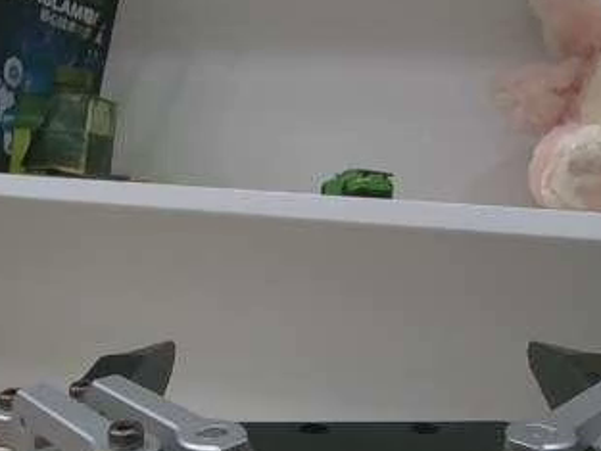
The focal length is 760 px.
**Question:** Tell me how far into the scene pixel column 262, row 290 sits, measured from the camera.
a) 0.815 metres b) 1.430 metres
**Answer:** a

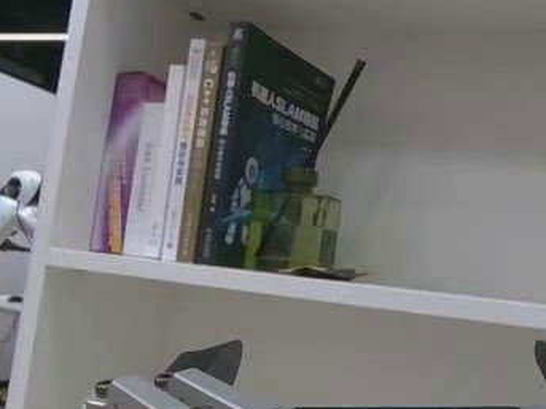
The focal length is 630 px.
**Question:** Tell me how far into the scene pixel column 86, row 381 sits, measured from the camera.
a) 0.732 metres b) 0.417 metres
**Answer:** a

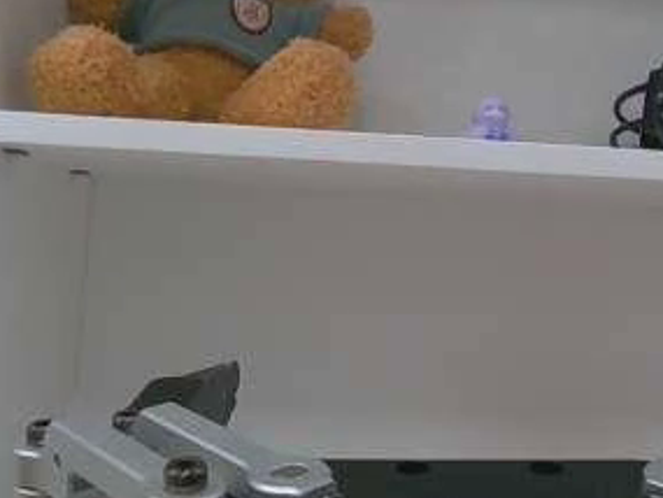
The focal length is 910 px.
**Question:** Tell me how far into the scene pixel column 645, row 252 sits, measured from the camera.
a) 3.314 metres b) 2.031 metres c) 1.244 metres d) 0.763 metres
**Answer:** d

